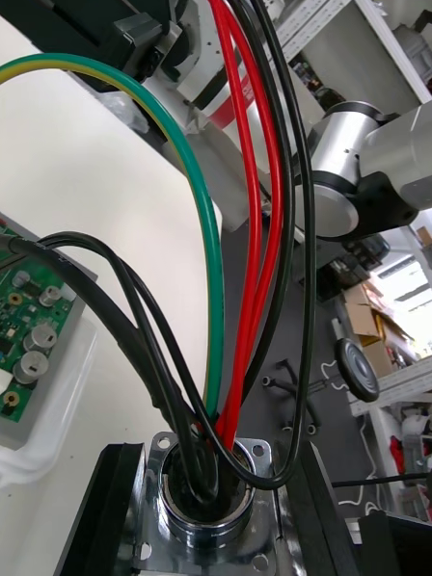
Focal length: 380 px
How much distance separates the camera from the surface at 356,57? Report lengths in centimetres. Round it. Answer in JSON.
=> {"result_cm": 248}
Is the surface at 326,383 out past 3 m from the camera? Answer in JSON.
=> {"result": false}
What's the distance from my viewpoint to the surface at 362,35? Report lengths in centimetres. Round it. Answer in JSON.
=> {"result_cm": 239}
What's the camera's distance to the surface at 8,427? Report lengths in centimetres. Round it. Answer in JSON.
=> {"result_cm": 23}
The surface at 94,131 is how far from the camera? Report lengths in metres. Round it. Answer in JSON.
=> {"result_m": 0.72}
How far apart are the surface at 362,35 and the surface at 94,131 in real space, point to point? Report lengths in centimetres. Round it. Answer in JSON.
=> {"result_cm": 245}
